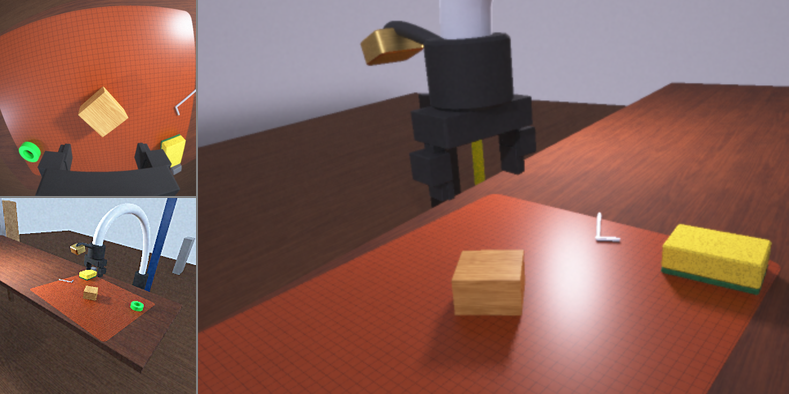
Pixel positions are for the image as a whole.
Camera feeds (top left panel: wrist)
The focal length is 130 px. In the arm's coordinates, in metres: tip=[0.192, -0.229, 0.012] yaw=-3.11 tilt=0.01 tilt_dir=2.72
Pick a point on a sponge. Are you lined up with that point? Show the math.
Sponge: pixel (174, 148)
Where the gripper would land: (100, 117)
Gap right in the picture ≈ 0.187 m
Gap up in the picture ≈ -0.101 m
Picture right, in the arm's axes = (cos(yaw), sin(yaw)) = (cos(-3.11), sin(-3.11)) = (-1.000, -0.032)
Picture up, in the arm's axes = (-sin(yaw), cos(yaw)) = (0.032, -1.000)
Move = gap right · picture right + gap up · picture up = 0.187 · (-1.000, -0.032) + (-0.101) · (0.032, -1.000) = (-0.190, 0.095) m
Target = tip + move = (0.192, -0.229) + (-0.190, 0.095) = (0.002, -0.134) m
Distance to move = √((-0.190)² + 0.095²) = 0.212 m
Lined up (within 0.02 m)? 0.212 ≥ 0.02, so no
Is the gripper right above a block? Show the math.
Block: pixel (102, 112)
Where the gripper would land: (100, 117)
Gap right in the picture ≈ 0.003 m
Gap up in the picture ≈ 0.009 m
Picture right, in the arm's axes = (cos(yaw), sin(yaw)) = (cos(-3.11), sin(-3.11)) = (-1.000, -0.032)
Picture up, in the arm's axes = (-sin(yaw), cos(yaw)) = (0.032, -1.000)
Move = gap right · picture right + gap up · picture up = 0.003 · (-1.000, -0.032) + 0.009 · (0.032, -1.000) = (-0.003, -0.009) m
Target = tip + move = (0.192, -0.229) + (-0.003, -0.009) = (0.189, -0.238) m
Distance to move = √((-0.003)² + (-0.009)²) = 0.009 m
Lined up (within 0.02 m)? 0.009 < 0.02, so yes
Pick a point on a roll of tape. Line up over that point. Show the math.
Roll of tape: pixel (31, 148)
Where the gripper would land: (100, 117)
Gap right in the picture ≈ -0.165 m
Gap up in the picture ≈ -0.104 m
Picture right, in the arm's axes = (cos(yaw), sin(yaw)) = (cos(-3.11), sin(-3.11)) = (-1.000, -0.032)
Picture up, in the arm's axes = (-sin(yaw), cos(yaw)) = (0.032, -1.000)
Move = gap right · picture right + gap up · picture up = -0.165 · (-1.000, -0.032) + (-0.104) · (0.032, -1.000) = (0.162, 0.109) m
Target = tip + move = (0.192, -0.229) + (0.162, 0.109) = (0.354, -0.120) m
Distance to move = √(0.162² + 0.109²) = 0.195 m
Lined up to begin with (within 0.02 m)? 0.195 ≥ 0.02, so no
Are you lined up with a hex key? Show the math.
Hex key: pixel (183, 100)
Where the gripper would land: (100, 117)
Gap right in the picture ≈ 0.197 m
Gap up in the picture ≈ 0.017 m
Picture right, in the arm's axes = (cos(yaw), sin(yaw)) = (cos(-3.11), sin(-3.11)) = (-1.000, -0.032)
Picture up, in the arm's axes = (-sin(yaw), cos(yaw)) = (0.032, -1.000)
Move = gap right · picture right + gap up · picture up = 0.197 · (-1.000, -0.032) + 0.017 · (0.032, -1.000) = (-0.196, -0.023) m
Target = tip + move = (0.192, -0.229) + (-0.196, -0.023) = (-0.004, -0.252) m
Distance to move = √((-0.196)² + (-0.023)²) = 0.197 m
Lined up (within 0.02 m)? 0.197 ≥ 0.02, so no
